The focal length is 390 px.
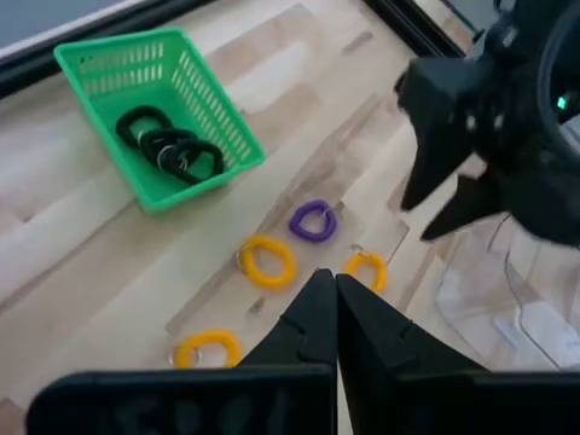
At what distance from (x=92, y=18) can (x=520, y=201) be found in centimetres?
41.6

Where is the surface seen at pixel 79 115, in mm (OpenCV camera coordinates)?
(-189, -91, 355)

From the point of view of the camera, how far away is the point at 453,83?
0.22 m

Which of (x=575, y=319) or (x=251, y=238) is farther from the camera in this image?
(x=575, y=319)

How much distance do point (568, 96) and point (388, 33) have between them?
0.43 meters

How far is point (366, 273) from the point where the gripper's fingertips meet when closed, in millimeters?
316

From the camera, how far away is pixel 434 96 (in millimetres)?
225

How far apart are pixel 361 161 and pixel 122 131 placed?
26.6 centimetres

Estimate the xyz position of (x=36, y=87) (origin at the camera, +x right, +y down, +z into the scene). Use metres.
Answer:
(-0.223, -0.114, 0.350)

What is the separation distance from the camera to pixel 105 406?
3.7 centimetres

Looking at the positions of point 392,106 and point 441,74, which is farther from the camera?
point 392,106

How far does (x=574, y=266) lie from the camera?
0.57 m

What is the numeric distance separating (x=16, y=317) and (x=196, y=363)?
0.432 ft

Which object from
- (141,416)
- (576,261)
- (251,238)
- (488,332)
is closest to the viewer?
(141,416)

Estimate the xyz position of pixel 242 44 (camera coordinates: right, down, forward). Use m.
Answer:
(-0.057, -0.207, 0.469)

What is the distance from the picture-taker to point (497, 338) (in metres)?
0.46

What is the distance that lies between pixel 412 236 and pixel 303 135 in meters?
0.17

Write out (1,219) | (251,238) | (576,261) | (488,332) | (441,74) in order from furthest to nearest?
(576,261) → (488,332) → (251,238) → (1,219) → (441,74)

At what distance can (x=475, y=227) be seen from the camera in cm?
51.5

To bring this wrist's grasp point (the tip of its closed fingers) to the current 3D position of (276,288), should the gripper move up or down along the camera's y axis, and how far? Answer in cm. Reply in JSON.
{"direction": "down", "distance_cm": 4.6}

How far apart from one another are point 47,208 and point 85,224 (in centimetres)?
3.0

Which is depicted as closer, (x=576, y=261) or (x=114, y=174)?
(x=114, y=174)

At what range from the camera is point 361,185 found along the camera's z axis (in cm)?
46.0

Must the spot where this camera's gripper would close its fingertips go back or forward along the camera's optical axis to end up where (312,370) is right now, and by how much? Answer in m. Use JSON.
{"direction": "back", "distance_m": 0.073}

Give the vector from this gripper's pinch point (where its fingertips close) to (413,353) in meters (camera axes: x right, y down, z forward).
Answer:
(0.006, 0.002, -0.047)

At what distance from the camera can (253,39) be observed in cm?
48.0

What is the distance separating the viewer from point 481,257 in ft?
1.63
